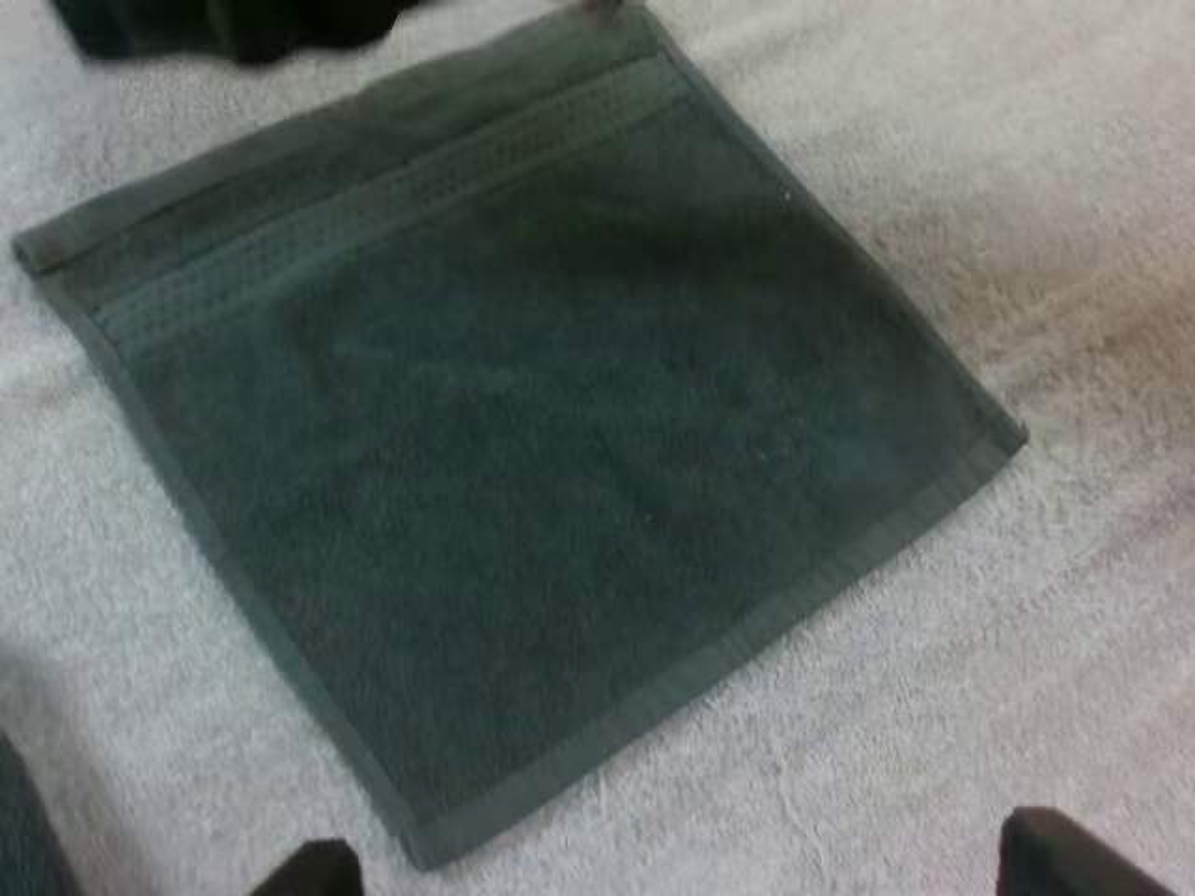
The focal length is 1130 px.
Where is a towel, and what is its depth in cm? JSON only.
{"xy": [540, 450], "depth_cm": 35.3}
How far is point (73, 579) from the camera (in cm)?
31.7
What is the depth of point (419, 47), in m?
0.413
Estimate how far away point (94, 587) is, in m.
0.317
